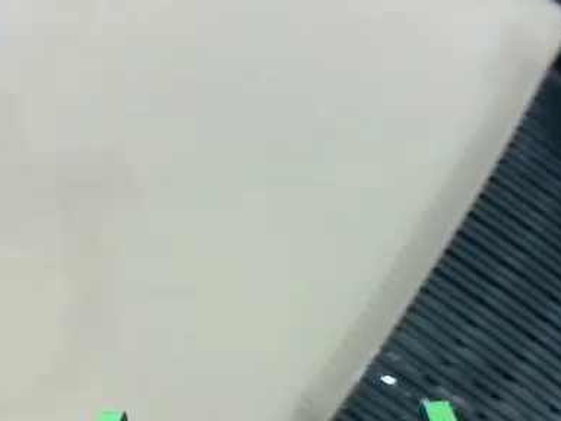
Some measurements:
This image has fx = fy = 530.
<question>Looking at this photo, what's the depth of point (411, 116)?</question>
<answer>15.0 inches from the camera.</answer>
<question>Depth of point (111, 282) from the viewer?</question>
<answer>14.8 inches.</answer>
<question>Point (436, 78) — depth?</question>
<answer>Point (436, 78) sits about 15.3 inches away.</answer>
<question>Depth reading at point (260, 328)?</question>
<answer>Around 13.9 inches.</answer>
<question>Please tell me whether point (203, 396) or point (2, 31) is farther from the camera.</question>
<answer>Point (2, 31), by depth.</answer>
